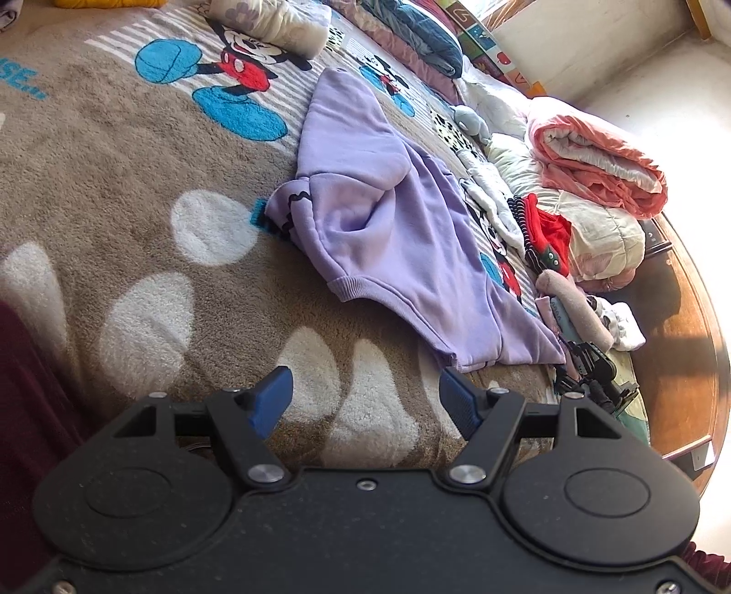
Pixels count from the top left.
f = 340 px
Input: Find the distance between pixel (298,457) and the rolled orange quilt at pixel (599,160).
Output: I get 122.0 cm.
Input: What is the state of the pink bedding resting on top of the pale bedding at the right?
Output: It is folded into a thick bundle.
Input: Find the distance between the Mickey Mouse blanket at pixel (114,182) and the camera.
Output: It's 18.3 cm away.
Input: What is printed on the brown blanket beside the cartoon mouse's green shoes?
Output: The shoes are blue, not green.
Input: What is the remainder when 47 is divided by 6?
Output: The remainder is 5.
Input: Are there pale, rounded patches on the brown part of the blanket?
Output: Yes, the brown part has several pale, rounded patches.
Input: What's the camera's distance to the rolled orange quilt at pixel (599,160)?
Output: Roughly 89.3 cm.
